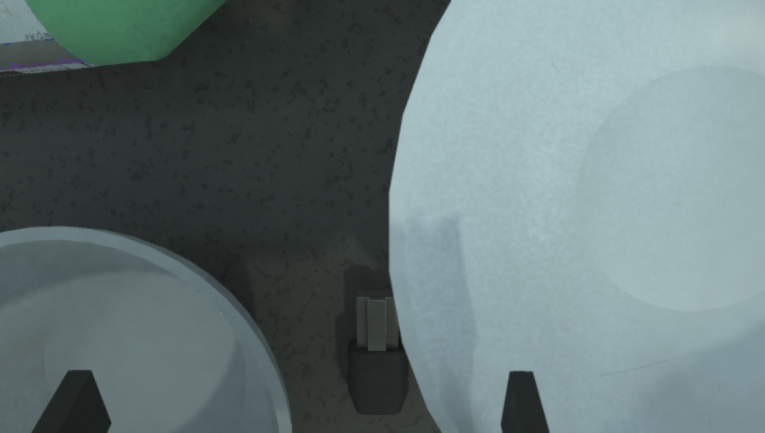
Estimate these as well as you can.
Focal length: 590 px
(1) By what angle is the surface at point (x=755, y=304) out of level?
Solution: 12 deg
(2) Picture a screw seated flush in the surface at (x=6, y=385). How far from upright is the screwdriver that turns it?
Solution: 58 deg
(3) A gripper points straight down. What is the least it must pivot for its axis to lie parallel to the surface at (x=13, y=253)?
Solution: 21 deg
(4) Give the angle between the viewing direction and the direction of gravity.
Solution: 11 deg
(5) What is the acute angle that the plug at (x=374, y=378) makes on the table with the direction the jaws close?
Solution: 89 deg
